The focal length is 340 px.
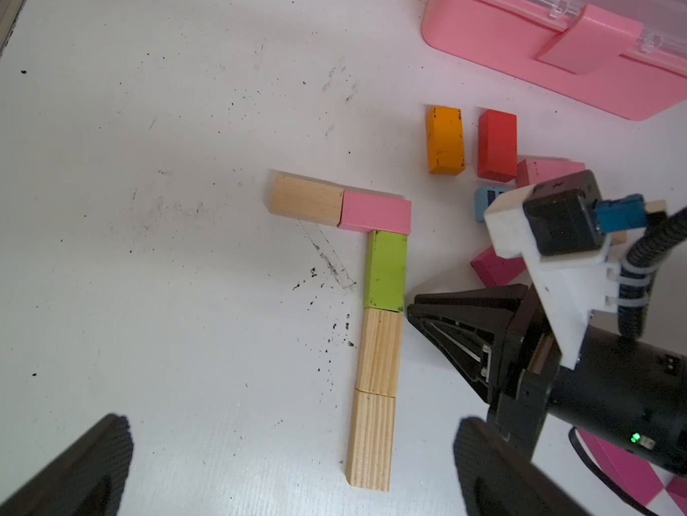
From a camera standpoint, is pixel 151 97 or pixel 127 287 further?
pixel 151 97

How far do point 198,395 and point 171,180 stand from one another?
0.164m

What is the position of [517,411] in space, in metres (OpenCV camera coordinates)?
(0.092, 0.077, 0.203)

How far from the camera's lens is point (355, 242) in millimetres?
293

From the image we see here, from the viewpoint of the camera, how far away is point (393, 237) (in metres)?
0.287

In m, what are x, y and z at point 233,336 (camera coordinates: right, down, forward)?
(-0.087, 0.058, 0.256)

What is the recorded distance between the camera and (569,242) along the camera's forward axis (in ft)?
0.570

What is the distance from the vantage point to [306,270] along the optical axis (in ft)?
0.916

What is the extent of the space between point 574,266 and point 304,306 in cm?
17.4

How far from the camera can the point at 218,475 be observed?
239 millimetres

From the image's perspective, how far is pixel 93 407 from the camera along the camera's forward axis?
225 millimetres

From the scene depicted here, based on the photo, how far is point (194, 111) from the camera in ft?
0.919

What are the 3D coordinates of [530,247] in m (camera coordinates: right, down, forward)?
(0.091, -0.005, 0.183)

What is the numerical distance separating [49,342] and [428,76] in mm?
396

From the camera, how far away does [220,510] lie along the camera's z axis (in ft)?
0.772

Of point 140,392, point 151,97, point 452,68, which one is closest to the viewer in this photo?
point 140,392

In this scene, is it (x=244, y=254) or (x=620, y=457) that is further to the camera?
(x=620, y=457)

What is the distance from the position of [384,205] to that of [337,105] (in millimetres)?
103

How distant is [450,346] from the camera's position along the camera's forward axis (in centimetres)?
26.5

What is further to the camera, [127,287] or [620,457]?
[620,457]

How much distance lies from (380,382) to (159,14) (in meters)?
0.367

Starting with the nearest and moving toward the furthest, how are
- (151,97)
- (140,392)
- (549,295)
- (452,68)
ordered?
(549,295) → (140,392) → (151,97) → (452,68)

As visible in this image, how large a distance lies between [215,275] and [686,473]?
11.31 inches
